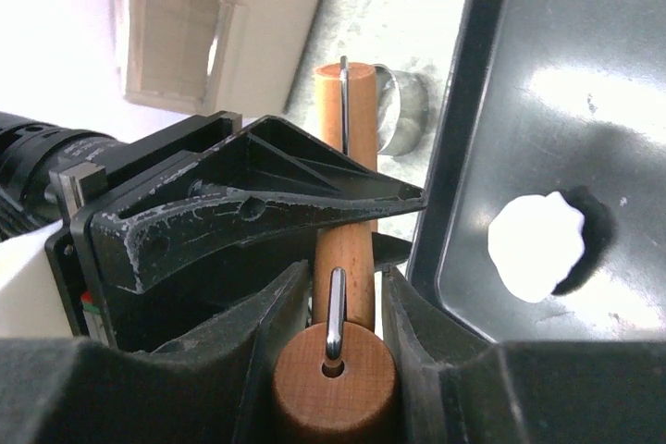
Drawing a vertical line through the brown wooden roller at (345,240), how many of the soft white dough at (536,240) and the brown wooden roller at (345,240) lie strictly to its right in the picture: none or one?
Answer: one
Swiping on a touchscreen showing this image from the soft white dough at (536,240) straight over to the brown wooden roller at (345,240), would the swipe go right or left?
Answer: left
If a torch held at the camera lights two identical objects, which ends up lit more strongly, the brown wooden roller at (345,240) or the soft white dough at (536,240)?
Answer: the brown wooden roller
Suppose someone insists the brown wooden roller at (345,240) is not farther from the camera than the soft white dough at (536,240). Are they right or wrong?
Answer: right
